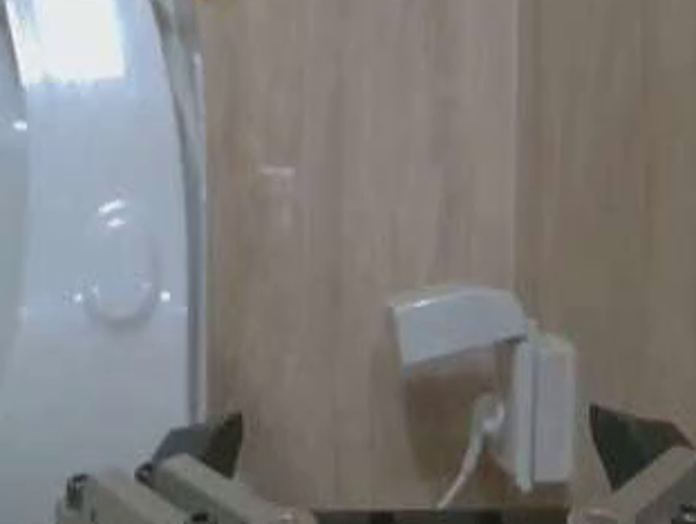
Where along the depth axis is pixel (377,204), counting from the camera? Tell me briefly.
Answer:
661 millimeters from the camera.
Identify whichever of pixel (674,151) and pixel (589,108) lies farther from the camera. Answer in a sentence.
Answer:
My answer is pixel (589,108).
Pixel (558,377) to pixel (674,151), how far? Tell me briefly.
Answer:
Close to 169 millimeters.
